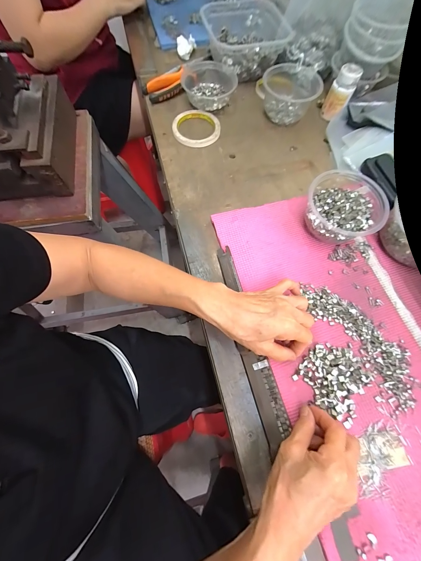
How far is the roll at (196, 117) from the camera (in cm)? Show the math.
Endpoints: (171, 128), (220, 128)
Real size ≈ 10.1 cm
Size in pixels = 220 - 171 = 49 px
Focal length ≈ 230 px
Distance = focal length · real size / size in pixels = 230 · 10.1 / 49 = 47.4 cm
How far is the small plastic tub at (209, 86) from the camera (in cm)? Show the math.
Endpoints: (180, 82), (238, 82)
Real size ≈ 12.4 cm
Size in pixels = 238 - 180 = 58 px
Distance = focal length · real size / size in pixels = 230 · 12.4 / 58 = 49.2 cm
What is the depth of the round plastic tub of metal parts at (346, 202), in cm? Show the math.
Endpoints: (304, 211), (389, 211)
Real size ≈ 13.6 cm
Size in pixels = 389 - 304 = 85 px
Distance = focal length · real size / size in pixels = 230 · 13.6 / 85 = 36.8 cm
